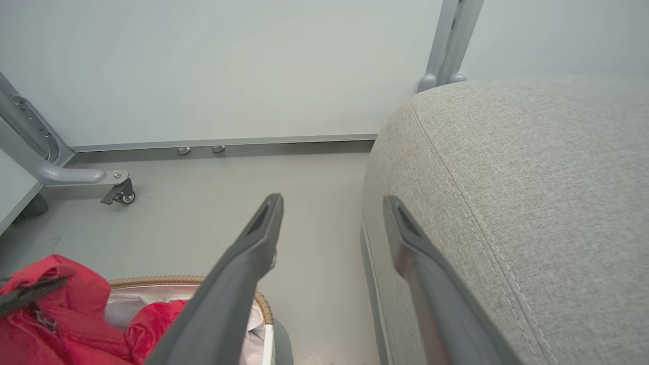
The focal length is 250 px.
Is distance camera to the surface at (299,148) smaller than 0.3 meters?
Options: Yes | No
No
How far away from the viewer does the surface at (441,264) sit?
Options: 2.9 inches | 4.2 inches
2.9 inches
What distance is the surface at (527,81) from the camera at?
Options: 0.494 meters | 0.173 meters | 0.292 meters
0.292 meters
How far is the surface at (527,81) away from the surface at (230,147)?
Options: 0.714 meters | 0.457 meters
0.714 meters
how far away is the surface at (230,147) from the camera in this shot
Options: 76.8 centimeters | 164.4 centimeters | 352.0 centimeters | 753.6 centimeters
76.8 centimeters
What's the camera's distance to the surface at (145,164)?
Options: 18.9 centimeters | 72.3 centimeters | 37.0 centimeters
72.3 centimeters
